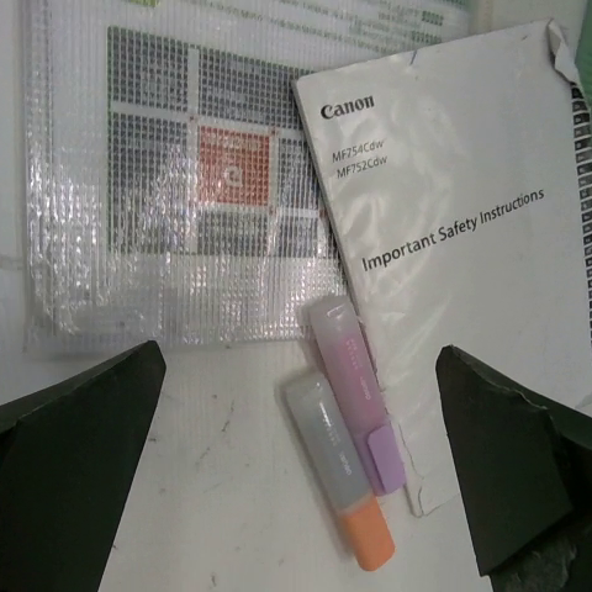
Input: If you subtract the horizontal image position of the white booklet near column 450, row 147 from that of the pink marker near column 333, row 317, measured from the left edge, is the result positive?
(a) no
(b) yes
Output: a
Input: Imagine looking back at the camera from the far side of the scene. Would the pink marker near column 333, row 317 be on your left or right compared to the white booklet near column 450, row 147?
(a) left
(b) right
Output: b
